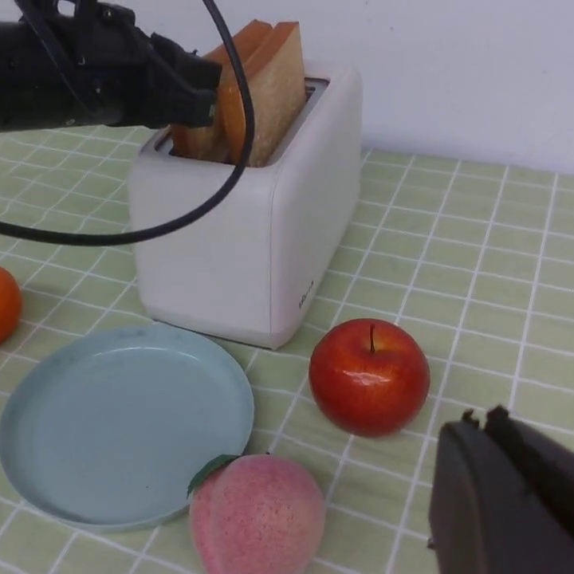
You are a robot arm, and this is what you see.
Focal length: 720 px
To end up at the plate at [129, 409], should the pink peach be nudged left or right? left
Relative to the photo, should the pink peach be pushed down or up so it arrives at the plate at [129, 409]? up
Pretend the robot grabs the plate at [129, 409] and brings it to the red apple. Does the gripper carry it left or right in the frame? right
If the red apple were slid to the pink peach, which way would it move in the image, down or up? down
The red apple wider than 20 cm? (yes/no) no
